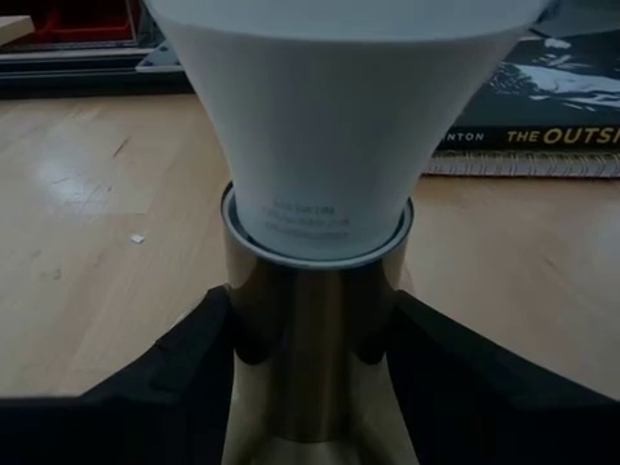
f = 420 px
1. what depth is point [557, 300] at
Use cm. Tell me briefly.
Estimated at 16.8 cm.
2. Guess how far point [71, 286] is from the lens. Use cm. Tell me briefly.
Its depth is about 16.7 cm.
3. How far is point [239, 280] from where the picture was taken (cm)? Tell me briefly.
8.1 cm from the camera.
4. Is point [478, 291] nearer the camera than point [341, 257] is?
nope
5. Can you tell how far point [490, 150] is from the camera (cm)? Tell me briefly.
Roughly 24.6 cm from the viewpoint.
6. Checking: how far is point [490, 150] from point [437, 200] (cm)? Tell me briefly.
approx 5.1 cm
